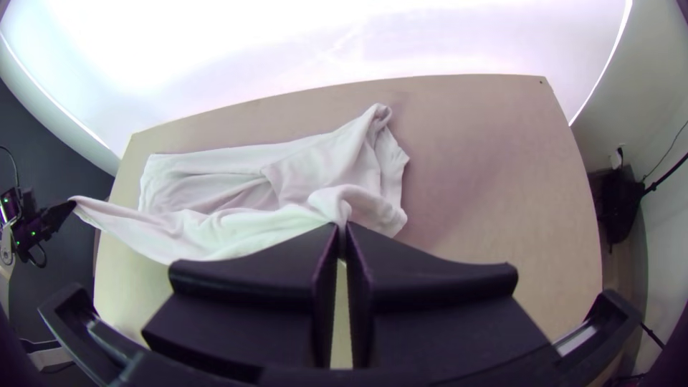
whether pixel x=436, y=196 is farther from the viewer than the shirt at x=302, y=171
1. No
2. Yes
1
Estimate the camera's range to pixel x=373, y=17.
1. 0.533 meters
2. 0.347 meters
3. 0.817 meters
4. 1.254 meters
2
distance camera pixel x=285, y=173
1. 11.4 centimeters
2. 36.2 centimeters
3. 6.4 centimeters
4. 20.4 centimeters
2
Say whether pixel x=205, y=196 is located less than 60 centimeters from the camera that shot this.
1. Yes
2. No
1
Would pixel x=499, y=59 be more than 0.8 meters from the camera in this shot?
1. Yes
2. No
2
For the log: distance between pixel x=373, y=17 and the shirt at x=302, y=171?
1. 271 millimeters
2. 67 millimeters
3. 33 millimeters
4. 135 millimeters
1
